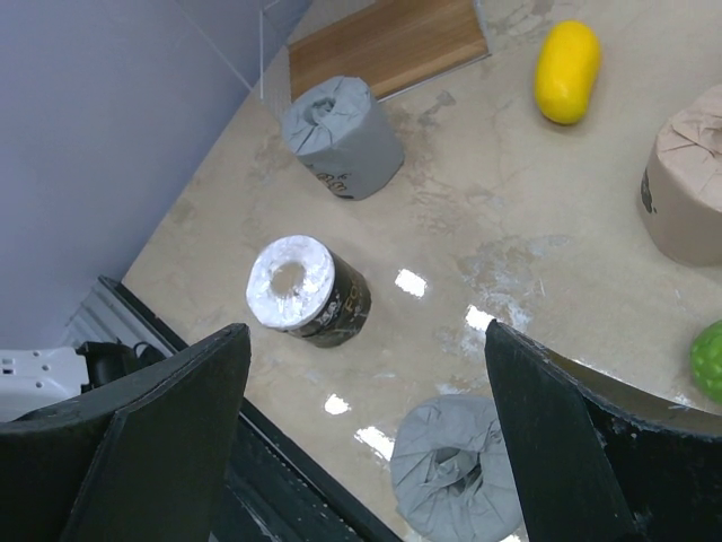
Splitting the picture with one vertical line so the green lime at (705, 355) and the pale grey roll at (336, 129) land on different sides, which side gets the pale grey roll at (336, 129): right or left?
left

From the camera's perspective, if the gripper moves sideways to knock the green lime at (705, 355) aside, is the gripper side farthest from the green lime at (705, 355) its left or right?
left

